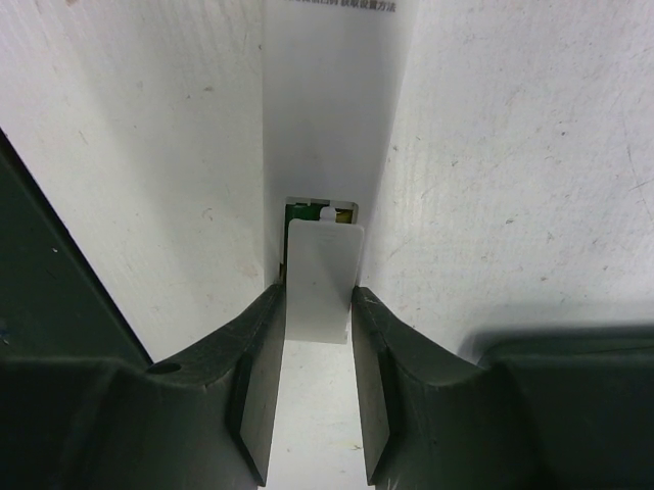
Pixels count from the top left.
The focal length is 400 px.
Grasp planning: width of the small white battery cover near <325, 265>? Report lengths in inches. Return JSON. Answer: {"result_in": 0.9}
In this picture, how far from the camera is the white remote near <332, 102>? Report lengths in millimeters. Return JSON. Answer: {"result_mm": 101}
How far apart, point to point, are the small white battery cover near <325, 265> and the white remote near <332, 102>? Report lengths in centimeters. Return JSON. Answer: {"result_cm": 5.6}
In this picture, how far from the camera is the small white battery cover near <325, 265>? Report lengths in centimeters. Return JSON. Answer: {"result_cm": 13.6}
